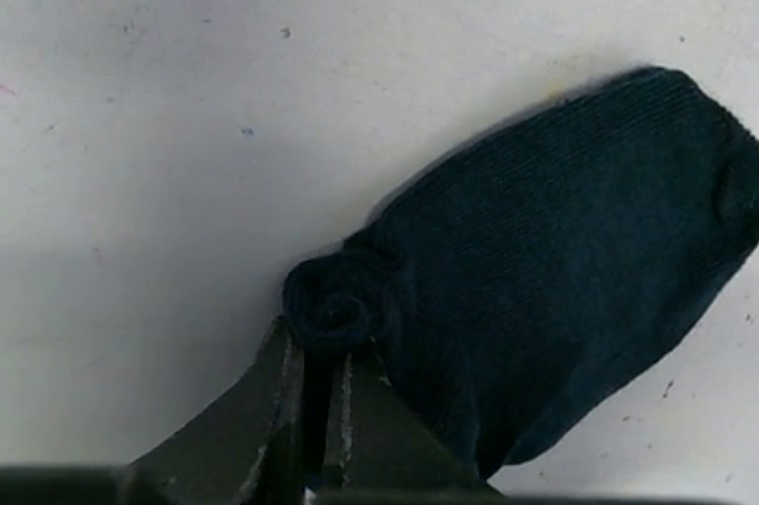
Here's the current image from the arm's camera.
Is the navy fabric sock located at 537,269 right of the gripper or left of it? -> My answer: right.
